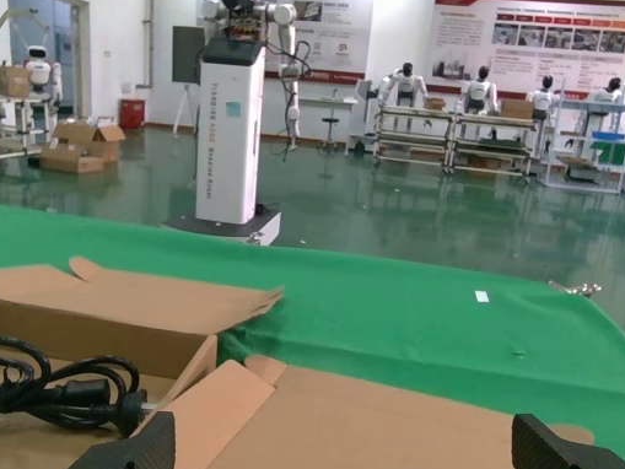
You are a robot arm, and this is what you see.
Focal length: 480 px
In camera coordinates, the spot at (x=338, y=47) has a depth of 609 cm.
From the lens, the spot at (x=479, y=362) is about 53 cm away.
The segment joining the spot at (x=177, y=310) and the spot at (x=550, y=179) has a length of 587 cm.
When the spot at (x=555, y=151) and the spot at (x=120, y=100) are compared by camera distance, the farther is the spot at (x=120, y=100).
In this image, the depth of the spot at (x=550, y=179) is roughly 558 cm.
The spot at (x=323, y=318) has a depth from the camera of 60 cm.
